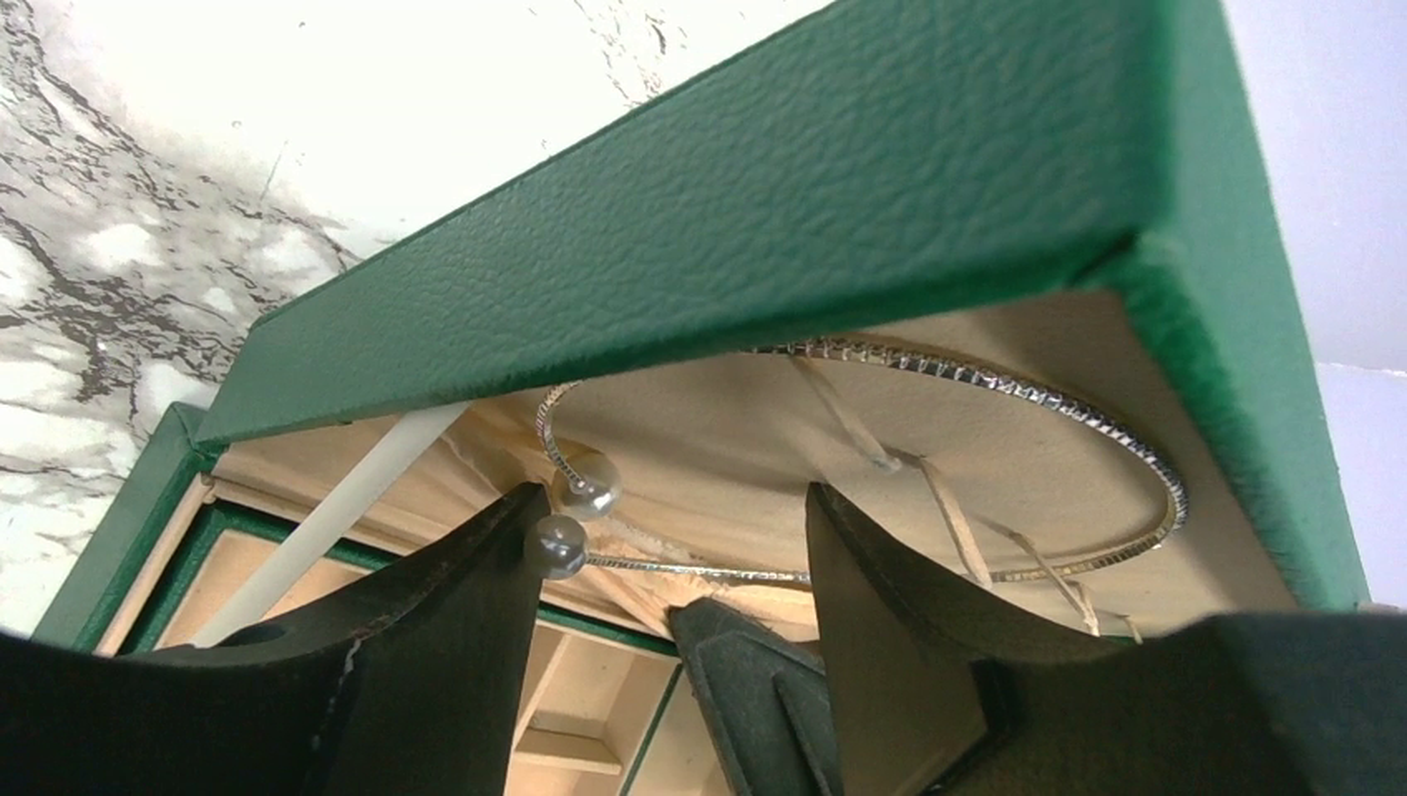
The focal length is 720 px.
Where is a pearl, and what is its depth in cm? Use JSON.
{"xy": [555, 543], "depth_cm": 14.2}
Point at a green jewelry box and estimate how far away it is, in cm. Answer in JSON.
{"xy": [959, 166], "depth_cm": 5.6}
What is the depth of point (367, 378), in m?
0.114
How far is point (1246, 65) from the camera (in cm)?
38.0
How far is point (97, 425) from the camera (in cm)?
17.9
